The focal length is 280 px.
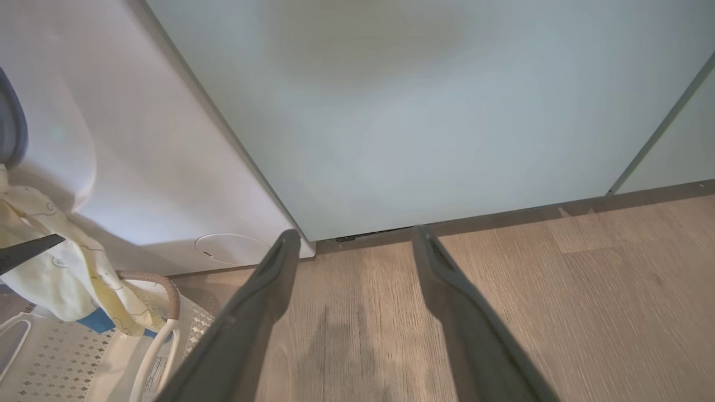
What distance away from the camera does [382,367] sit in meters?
0.371

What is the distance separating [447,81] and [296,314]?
1.285ft

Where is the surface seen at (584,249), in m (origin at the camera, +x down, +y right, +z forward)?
(0.073, 0.349, 0.409)

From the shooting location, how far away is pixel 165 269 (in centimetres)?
46.8

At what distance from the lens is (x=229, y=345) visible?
63 millimetres

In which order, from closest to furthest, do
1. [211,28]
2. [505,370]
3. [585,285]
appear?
[505,370]
[211,28]
[585,285]

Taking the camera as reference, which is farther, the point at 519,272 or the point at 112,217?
the point at 519,272

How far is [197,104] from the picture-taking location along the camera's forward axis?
21.7cm

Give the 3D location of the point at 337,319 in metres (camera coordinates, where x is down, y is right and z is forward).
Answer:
(0.181, -0.029, 0.419)

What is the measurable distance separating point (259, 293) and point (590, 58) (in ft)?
0.927

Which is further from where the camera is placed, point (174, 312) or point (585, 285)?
point (585, 285)

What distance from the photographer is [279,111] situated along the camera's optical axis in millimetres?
228

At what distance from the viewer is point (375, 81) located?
0.694ft

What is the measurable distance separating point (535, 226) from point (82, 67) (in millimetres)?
574

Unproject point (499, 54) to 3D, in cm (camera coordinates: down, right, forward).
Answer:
(-11.0, 10.6, 19.9)

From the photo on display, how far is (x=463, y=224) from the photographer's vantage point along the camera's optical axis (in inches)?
18.55

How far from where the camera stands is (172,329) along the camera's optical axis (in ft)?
1.001

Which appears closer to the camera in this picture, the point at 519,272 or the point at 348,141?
the point at 348,141

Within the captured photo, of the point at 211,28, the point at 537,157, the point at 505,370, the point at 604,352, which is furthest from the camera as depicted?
the point at 604,352

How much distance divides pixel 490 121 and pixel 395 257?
0.274 m

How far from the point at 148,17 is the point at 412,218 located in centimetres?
32.8

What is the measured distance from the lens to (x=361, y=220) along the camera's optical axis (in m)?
0.372

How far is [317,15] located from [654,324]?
525mm
